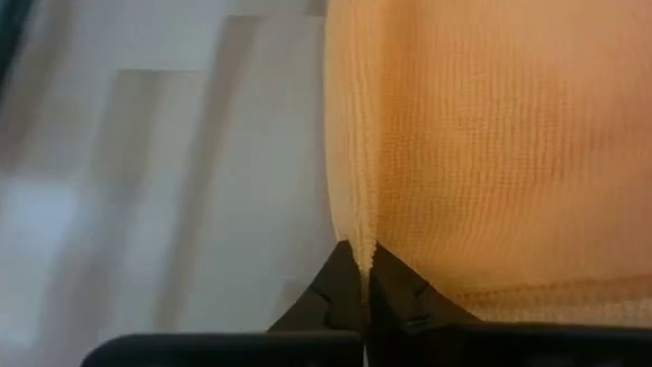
At what distance from the camera does pixel x=374, y=199 appear? Answer in centimeters.
Answer:
Roughly 10.8 cm
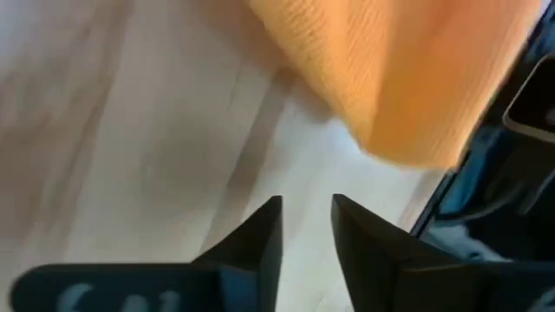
At what distance from the camera does pixel x=313, y=175 appear? Answer in centimeters.
Answer:
Roughly 12.2 cm
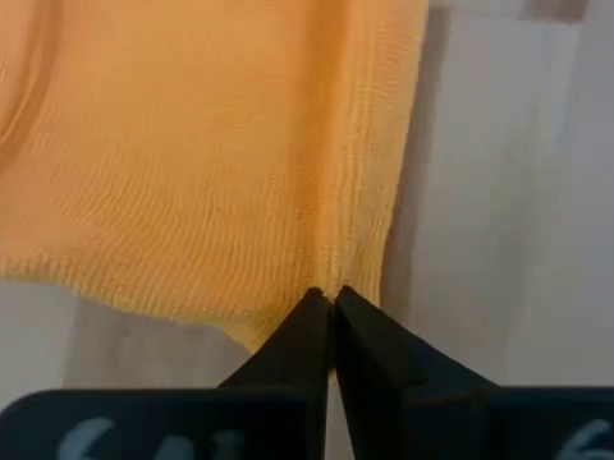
At what distance from the camera does pixel x=230, y=332 appear? Answer in centimeters.
Answer:
Roughly 11.9 cm
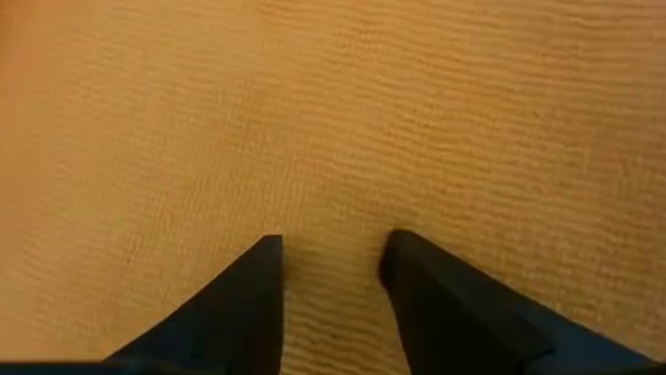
At what distance from the camera does pixel x=411, y=56 appear? Answer in centimeters.
Answer:
Roughly 10.5 cm
